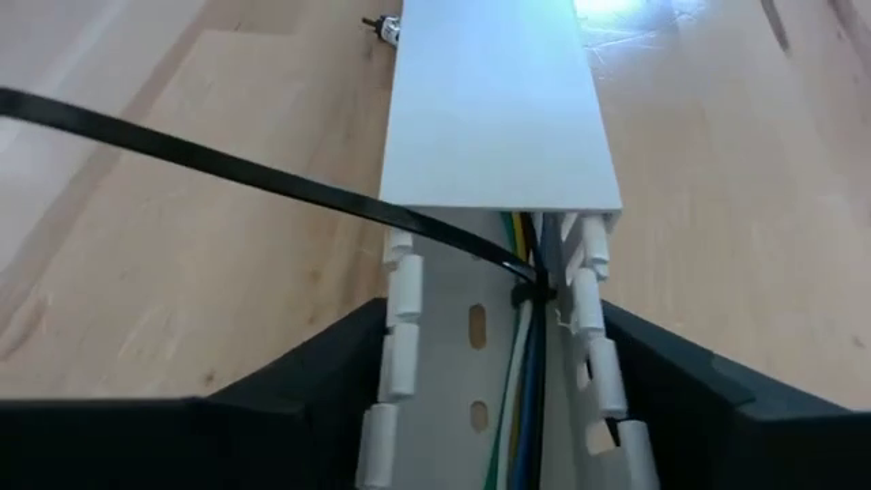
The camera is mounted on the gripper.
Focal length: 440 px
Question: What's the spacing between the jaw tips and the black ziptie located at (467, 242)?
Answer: 23 millimeters

